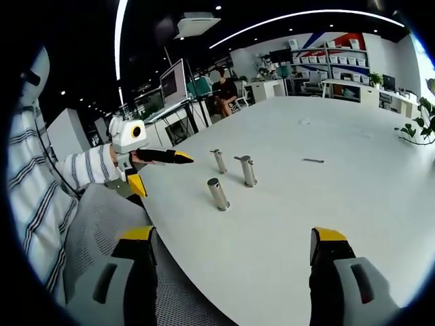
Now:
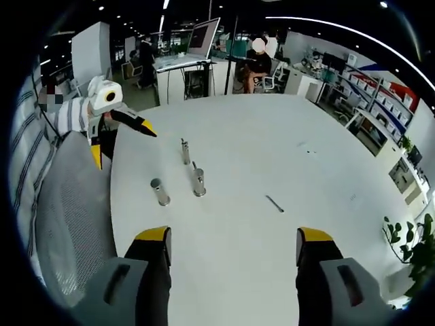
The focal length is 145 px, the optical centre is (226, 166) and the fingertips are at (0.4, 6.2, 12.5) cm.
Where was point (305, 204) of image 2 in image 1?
[333, 150]
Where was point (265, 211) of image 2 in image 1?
[311, 168]
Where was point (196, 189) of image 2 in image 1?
[247, 180]
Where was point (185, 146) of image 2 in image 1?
[218, 153]
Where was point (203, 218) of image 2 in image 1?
[268, 198]
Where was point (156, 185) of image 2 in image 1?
[215, 182]
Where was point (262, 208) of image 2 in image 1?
[307, 167]
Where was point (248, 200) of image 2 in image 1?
[293, 168]
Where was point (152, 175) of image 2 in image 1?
[198, 193]
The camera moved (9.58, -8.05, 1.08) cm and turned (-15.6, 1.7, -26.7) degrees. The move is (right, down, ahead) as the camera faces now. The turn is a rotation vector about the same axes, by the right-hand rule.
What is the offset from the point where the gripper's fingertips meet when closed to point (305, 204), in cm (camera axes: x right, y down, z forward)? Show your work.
Match in image 1: (333, 150)
Lens distortion: too large to triangulate
Estimated depth: about 29.7 cm
Right of the camera: about 18.5 cm
Down from the camera: about 8.7 cm
From the fingertips = (right, down, depth) - fingertips = (18.5, 8.7, 29.7) - (0.4, 6.2, 12.5) = (18.1, 2.5, 17.2) cm
Would the fingertips close on that exact spot? no
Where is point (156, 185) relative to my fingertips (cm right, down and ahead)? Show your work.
Match in image 1: (215, 182)
Lens distortion: too large to triangulate
Estimated depth: about 21.8 cm
Right of the camera: about -11.5 cm
Down from the camera: about 3.0 cm
From the fingertips = (right, down, depth) - fingertips = (-11.5, 3.0, 21.8) - (0.4, 6.2, 12.5) = (-11.9, -3.2, 9.3) cm
Would the fingertips close on that exact spot? no
